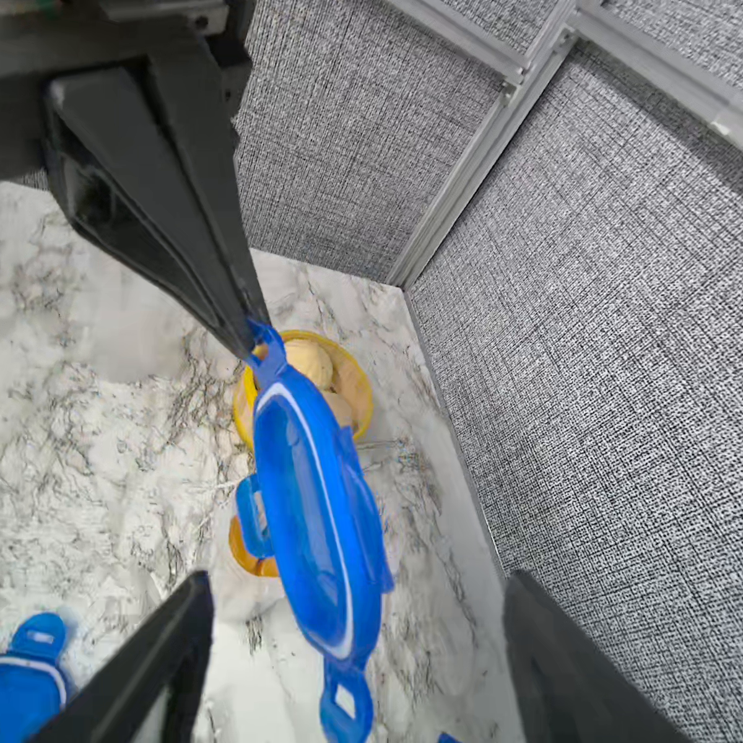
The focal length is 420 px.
Exercise: find the lateral displacement from the fingertips to the blue clip lid seen at <2, 698>. Measure in inches. A rough figure will do.
Left: 10 inches.

How deep is the blue clip lid seen at <2, 698> relative to the fingertips, in the gripper's pointing direction, in inches? A rough figure will do.
4 inches.

